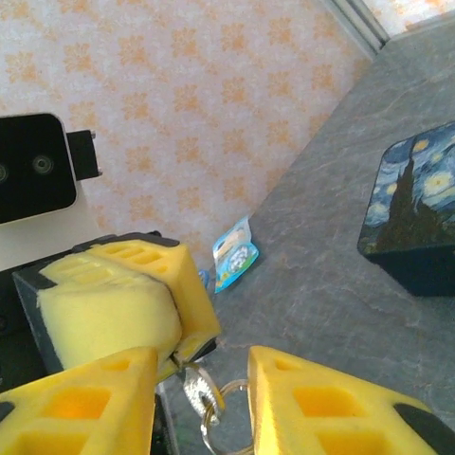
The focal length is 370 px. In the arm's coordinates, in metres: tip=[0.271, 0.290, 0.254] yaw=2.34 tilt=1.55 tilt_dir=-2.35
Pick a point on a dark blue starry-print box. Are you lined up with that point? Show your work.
Dark blue starry-print box: at (434, 206)
Going straight down, the gripper lands at: (202, 363)
Error right in the picture ≈ 0.085 m
Error up in the picture ≈ 0.184 m
Picture right, in the arm's axes = (cos(yaw), sin(yaw)) = (cos(2.34), sin(2.34)) = (-0.696, 0.718)
Picture up, in the arm's axes = (-sin(yaw), cos(yaw)) = (-0.718, -0.696)
Move = error right × picture right + error up × picture up = 0.085 × (-0.696, 0.718) + 0.184 × (-0.718, -0.696) = (-0.191, -0.067) m
Goal = tip + move = (0.271, 0.290) + (-0.191, -0.067) = (0.080, 0.223) m
Distance to move = √((-0.191)² + (-0.067)²) = 0.202 m
Lined up (within 0.02 m)? 0.202 ≥ 0.02, so no
